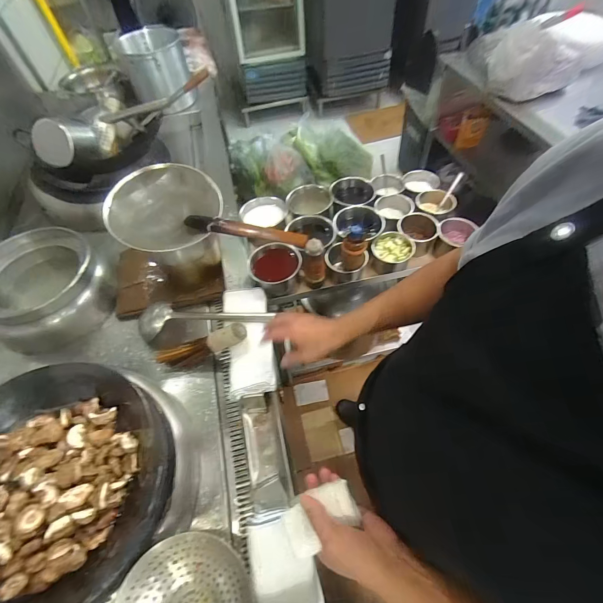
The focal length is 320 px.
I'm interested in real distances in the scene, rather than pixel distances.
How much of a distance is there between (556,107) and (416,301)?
1.569m

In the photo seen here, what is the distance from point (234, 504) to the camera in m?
0.721

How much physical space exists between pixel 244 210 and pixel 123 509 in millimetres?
885

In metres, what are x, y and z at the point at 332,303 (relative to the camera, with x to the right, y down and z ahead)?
(0.124, 0.006, 1.302)

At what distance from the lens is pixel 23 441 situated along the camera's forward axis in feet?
2.140

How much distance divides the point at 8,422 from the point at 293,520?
633 mm

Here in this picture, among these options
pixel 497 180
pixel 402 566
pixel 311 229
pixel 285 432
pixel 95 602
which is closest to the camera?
pixel 402 566

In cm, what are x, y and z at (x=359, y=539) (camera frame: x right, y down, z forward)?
(7.5, 31.1, 42.4)

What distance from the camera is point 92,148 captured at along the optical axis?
1.169 meters

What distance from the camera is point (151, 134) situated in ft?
4.235

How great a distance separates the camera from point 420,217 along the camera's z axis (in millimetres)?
1060

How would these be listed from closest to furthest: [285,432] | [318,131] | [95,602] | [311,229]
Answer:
[95,602] → [311,229] → [285,432] → [318,131]

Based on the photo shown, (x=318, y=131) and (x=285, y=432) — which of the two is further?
(x=318, y=131)

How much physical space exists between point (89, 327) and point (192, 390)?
0.415 meters

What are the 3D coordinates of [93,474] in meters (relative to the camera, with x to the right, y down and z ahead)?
(-0.391, 0.326, 0.610)

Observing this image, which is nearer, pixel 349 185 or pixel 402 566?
pixel 402 566

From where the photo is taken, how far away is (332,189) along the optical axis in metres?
1.169

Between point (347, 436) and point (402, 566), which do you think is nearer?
point (402, 566)

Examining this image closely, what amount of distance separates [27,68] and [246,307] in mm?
1855

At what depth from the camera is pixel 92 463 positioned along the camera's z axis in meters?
0.619

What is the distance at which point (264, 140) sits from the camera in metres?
2.196

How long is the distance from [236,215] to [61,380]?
2.356ft

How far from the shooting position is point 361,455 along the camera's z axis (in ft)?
1.615
